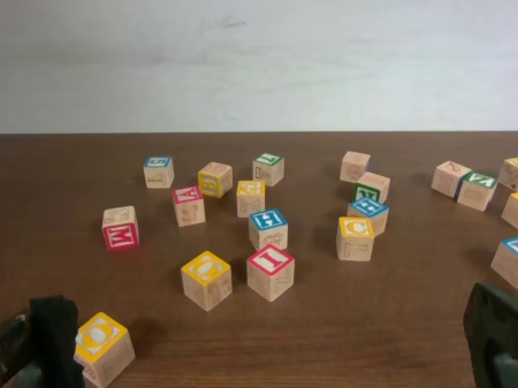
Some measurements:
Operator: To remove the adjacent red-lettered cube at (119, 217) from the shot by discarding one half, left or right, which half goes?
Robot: left
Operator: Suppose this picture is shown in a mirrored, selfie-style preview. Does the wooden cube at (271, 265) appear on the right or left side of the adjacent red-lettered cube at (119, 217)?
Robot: left
